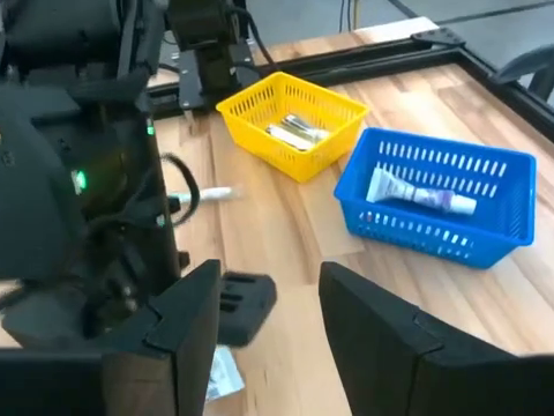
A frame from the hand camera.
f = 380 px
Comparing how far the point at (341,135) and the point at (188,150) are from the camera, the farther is the point at (188,150).
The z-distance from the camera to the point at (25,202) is thirteen centimetres.
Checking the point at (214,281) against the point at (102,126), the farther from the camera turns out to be the point at (102,126).
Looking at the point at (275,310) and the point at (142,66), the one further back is the point at (275,310).
